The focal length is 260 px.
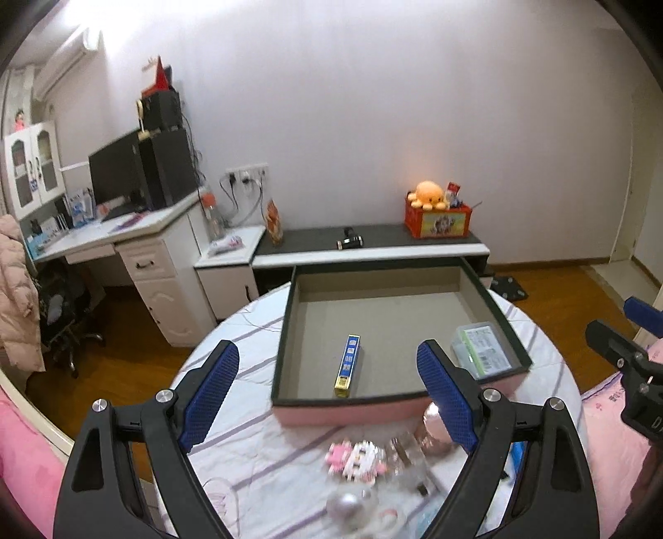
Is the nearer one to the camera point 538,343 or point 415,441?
point 415,441

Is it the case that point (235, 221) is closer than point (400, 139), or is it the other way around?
point (400, 139)

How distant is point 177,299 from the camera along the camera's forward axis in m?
1.061

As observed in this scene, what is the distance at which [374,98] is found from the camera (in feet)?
3.470

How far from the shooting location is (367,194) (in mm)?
1345

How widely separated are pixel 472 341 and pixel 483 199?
4.739 ft

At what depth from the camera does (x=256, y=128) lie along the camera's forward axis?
3.735 ft

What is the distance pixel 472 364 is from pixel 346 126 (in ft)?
4.069

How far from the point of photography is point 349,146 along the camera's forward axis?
47.40 inches

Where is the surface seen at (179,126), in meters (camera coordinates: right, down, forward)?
(-0.751, -0.752, 0.994)

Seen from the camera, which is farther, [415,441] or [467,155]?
[467,155]

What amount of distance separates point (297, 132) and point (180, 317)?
1103 millimetres

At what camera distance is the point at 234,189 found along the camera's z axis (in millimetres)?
1307

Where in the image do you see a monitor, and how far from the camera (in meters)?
(124, 174), 1.049 meters

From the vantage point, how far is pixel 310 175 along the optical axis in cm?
128.8

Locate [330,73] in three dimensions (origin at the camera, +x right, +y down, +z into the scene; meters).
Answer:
(0.022, -0.988, 0.986)

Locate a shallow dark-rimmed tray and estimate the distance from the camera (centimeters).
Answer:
(286, 332), 30.2 centimeters

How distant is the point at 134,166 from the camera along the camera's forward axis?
1031 millimetres

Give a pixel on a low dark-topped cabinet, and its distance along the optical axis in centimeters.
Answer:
(373, 245), 121.5 centimeters

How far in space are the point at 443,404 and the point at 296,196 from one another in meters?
1.368
